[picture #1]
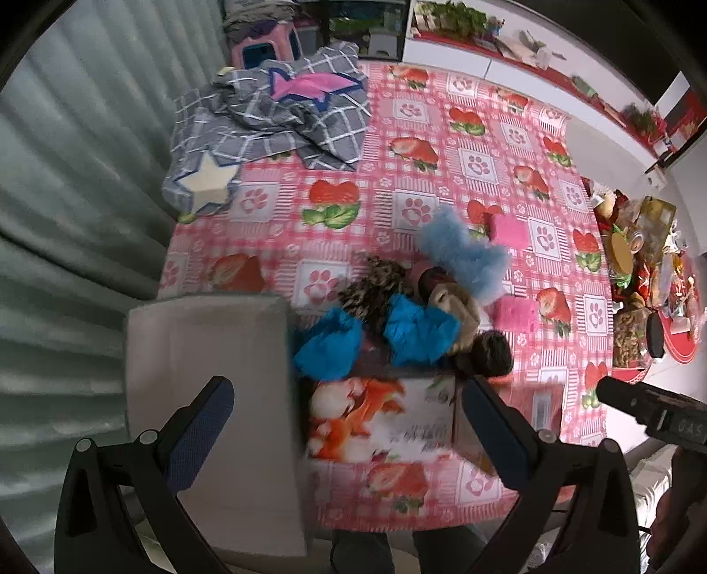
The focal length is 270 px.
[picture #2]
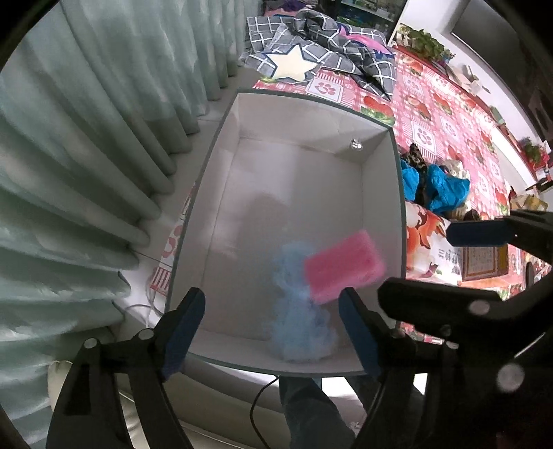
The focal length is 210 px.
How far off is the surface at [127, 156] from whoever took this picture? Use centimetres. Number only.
53
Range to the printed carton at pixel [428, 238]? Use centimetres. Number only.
22
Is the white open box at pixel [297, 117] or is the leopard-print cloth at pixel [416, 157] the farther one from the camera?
leopard-print cloth
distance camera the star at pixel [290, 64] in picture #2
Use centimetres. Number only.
33
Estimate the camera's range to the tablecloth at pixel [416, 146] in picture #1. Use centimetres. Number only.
40
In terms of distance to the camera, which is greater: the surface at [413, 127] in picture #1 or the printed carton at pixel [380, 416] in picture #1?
surface at [413, 127] in picture #1
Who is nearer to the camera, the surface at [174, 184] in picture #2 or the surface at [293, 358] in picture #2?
surface at [293, 358] in picture #2
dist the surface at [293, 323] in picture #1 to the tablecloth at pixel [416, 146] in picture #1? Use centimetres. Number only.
36
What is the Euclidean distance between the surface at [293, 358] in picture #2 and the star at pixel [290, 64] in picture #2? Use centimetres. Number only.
50
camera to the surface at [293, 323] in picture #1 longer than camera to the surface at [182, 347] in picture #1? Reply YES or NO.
YES.
